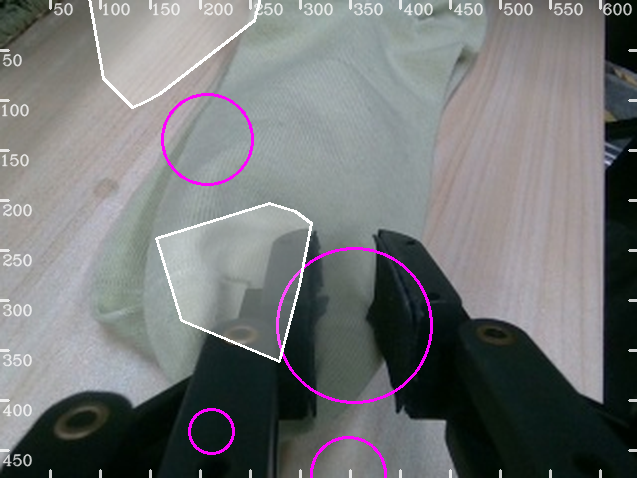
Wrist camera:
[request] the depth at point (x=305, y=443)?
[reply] It's 3.7 inches away.
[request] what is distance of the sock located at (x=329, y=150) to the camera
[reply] I'd say 4.5 inches.
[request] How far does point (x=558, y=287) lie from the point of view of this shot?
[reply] Looks like 5.5 inches.
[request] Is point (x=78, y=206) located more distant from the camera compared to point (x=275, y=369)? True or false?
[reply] True
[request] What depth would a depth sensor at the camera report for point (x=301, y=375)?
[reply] It's roughly 2.7 inches from the lens.
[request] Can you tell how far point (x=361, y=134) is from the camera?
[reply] The camera is 4.8 inches from point (x=361, y=134).
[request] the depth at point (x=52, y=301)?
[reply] About 3.9 inches from the camera.
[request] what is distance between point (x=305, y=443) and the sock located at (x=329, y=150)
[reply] Straight line: 2.8 inches.
